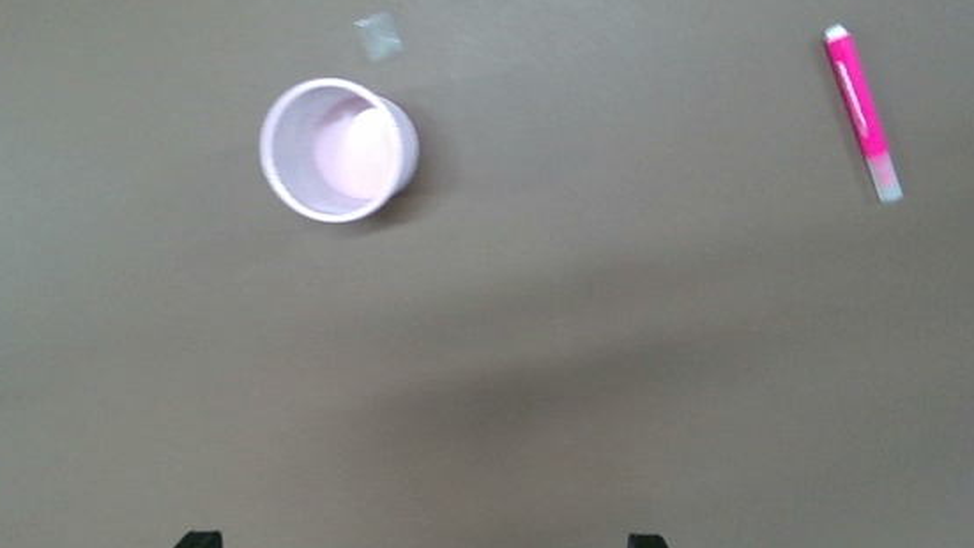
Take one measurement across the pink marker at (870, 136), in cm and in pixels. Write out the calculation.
True size: about 13.7 cm
Opposite edges: (833, 25), (892, 201)
Apparent size = sqrt((892 - 833)^2 + (201 - 25)^2) = 186 px
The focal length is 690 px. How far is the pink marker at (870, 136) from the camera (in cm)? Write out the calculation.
Depth = focal length * true size / apparent size = 690 * 13.7 / 186 = 50.8 cm
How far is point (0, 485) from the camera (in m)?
0.61
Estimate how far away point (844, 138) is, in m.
0.50
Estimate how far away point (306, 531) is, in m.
0.60
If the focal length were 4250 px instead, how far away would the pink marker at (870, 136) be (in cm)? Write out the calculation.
Depth = focal length * true size / apparent size = 4250 * 13.7 / 186 = 313.0 cm
